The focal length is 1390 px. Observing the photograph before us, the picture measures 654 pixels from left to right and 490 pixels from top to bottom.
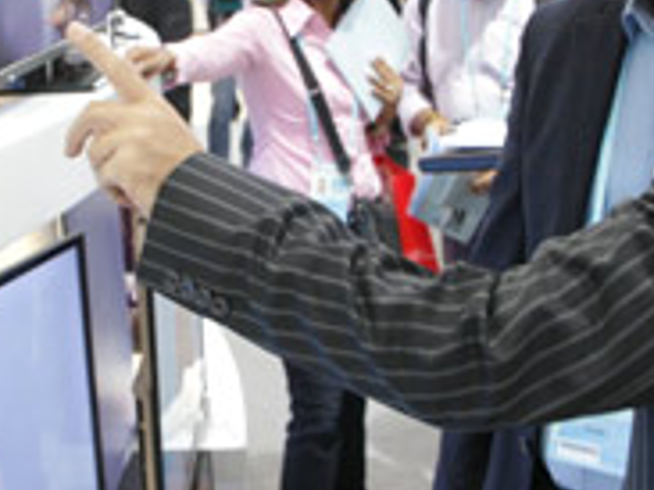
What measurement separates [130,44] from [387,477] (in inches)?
80.4

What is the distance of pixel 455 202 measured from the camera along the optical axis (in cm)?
311

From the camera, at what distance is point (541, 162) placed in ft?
6.10

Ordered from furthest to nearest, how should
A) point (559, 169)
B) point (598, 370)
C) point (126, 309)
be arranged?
point (126, 309) > point (559, 169) > point (598, 370)

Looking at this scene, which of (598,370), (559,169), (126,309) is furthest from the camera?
(126,309)

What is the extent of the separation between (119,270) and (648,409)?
2099 mm

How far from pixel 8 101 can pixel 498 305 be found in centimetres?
171

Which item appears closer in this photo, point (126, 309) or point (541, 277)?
point (541, 277)

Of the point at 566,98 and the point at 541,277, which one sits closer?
the point at 541,277

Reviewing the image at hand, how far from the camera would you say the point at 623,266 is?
3.52 feet

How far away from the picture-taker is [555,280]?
109 centimetres

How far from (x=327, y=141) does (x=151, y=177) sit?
252cm

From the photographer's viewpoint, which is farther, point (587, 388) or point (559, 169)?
point (559, 169)

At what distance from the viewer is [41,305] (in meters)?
1.94

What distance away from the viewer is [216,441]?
3.44m

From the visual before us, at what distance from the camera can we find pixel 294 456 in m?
3.47

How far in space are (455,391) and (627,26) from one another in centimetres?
91

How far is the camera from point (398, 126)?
13.8 feet

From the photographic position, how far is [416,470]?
4529 millimetres

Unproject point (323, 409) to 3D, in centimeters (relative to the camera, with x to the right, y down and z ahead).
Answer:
(-1, 40, 344)

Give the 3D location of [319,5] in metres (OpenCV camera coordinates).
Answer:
(-0.02, -0.64, 3.70)

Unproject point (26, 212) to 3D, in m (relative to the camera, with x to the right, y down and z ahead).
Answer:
(-0.47, -0.05, 2.15)

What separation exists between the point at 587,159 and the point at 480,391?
2.63ft
